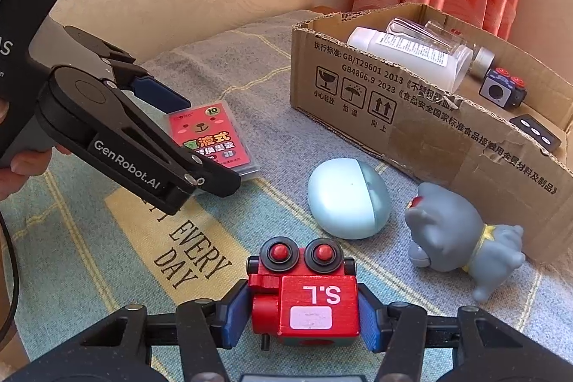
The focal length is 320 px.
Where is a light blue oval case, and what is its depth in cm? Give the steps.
Pixel: (348, 199)
Edge pixels: (307, 198), (390, 198)
Size in the image = 390 - 307 = 83 px
Physical size ~ 5.2 cm
Depth = focal length * physical size / size in the image = 320 * 5.2 / 83 = 20.0 cm
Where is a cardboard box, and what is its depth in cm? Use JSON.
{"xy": [442, 131], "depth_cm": 18.7}
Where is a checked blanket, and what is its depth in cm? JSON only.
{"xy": [99, 247], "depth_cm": 18.0}
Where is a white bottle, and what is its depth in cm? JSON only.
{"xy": [412, 53], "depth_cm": 20.3}
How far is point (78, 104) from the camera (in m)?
0.10
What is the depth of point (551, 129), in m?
0.29
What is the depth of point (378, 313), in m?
0.10
